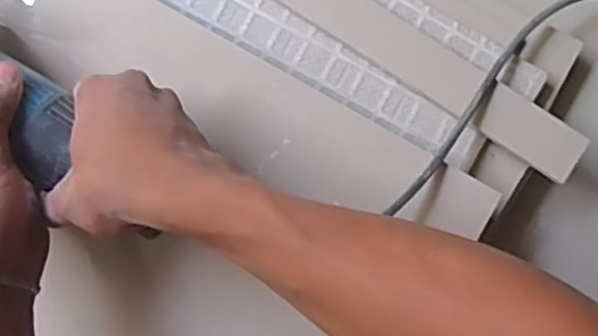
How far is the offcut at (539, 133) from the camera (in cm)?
47.0
